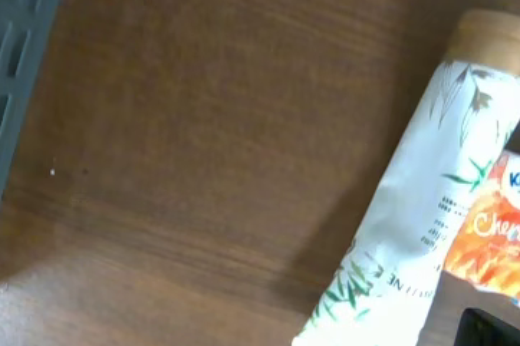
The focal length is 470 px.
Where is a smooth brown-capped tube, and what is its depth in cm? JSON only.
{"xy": [500, 40], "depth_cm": 23.0}
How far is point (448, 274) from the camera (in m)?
0.284
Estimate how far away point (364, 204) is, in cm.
28.6
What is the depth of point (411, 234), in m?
0.248
